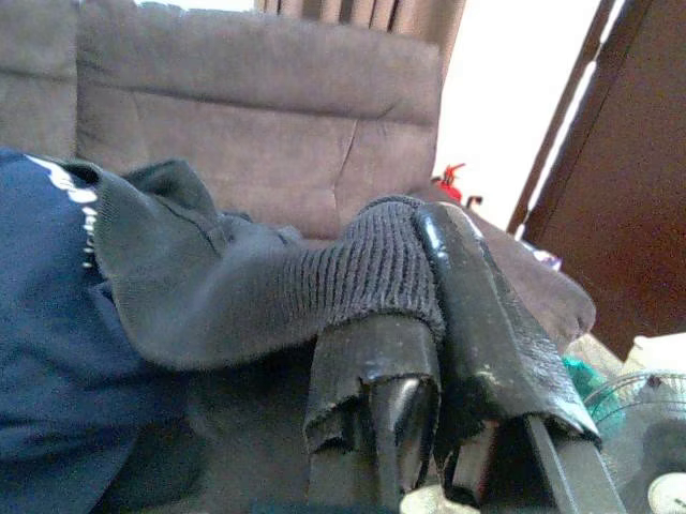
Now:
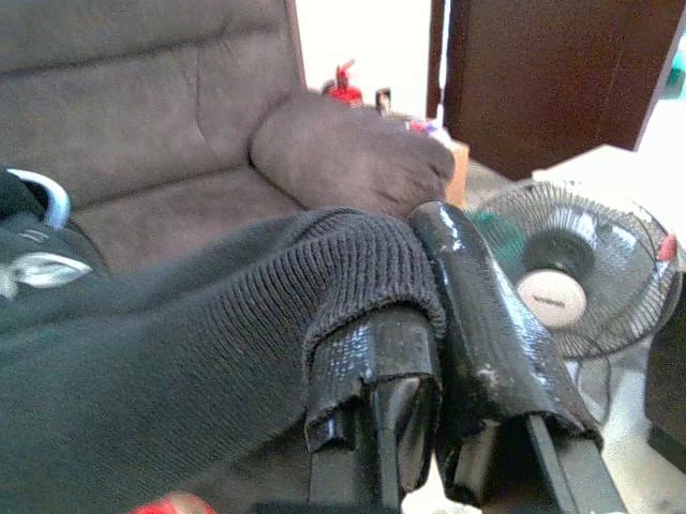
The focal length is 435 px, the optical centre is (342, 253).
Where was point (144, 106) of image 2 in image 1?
[295, 159]
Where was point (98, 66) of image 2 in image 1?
[269, 113]
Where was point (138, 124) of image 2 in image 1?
[285, 174]
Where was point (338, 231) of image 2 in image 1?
moved
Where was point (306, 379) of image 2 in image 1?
on the gripper
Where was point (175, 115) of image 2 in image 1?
[319, 175]
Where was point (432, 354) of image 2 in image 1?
on the gripper
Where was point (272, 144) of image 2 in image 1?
hidden
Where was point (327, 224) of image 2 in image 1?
moved
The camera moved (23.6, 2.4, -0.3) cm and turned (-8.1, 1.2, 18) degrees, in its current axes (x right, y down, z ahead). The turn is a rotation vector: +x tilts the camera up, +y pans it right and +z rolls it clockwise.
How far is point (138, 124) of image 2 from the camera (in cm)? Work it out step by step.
Same point in image 1: (285, 174)
Lens distortion: small
Without the rotation = (285, 174) rotated by (8.1, -1.2, -18) degrees = (242, 133)
Parallax in x = 242 - 138 = 104 px
Pixels from centre = 242 - 342 = -100 px
Depth = (focal length * move right - pixels from centre * move ahead) / parallax = (435 * 23.6 - (-100) * (-0.3)) / 104 = (10266 - 30) / 104 = 10236 / 104 = 98.4 cm
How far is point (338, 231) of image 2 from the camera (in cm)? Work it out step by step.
Same point in image 1: it moved, so can't triangulate
Depth ~ 8.1 cm
